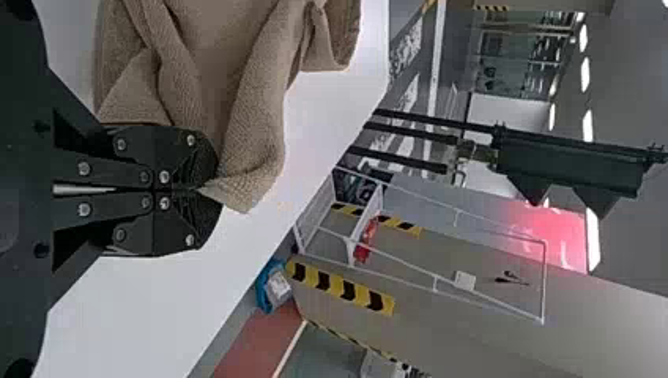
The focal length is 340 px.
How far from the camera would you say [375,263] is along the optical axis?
233.0cm

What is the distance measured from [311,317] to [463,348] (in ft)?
4.078

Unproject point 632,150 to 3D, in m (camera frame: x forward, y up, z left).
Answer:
(1.759, 0.193, -1.523)

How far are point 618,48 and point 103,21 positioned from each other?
301.28 inches

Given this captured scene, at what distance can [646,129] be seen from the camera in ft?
14.131

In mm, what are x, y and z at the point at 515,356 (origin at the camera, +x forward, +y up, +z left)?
(1872, -935, -977)

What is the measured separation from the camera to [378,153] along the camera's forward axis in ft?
7.939

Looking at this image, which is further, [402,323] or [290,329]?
[290,329]

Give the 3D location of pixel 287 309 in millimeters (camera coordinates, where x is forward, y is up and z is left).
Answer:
(2676, -957, 404)

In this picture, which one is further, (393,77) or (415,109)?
(415,109)

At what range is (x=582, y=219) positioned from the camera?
2.482m

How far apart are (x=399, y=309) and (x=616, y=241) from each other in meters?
3.634

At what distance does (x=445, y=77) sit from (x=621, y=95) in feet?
8.800

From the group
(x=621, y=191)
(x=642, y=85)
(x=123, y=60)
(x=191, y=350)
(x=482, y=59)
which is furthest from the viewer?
(x=482, y=59)

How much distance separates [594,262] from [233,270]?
5289 mm

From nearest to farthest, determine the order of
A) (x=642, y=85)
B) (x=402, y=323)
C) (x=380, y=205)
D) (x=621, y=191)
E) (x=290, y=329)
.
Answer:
(x=621, y=191) < (x=402, y=323) < (x=380, y=205) < (x=290, y=329) < (x=642, y=85)

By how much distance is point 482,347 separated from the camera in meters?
1.947

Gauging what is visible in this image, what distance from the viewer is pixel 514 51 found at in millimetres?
8306

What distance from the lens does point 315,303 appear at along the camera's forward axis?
254.6cm

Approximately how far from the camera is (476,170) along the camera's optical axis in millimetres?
9598

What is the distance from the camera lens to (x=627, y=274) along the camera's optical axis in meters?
3.805

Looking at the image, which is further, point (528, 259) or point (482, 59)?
point (482, 59)

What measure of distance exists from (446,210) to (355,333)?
116.2 cm
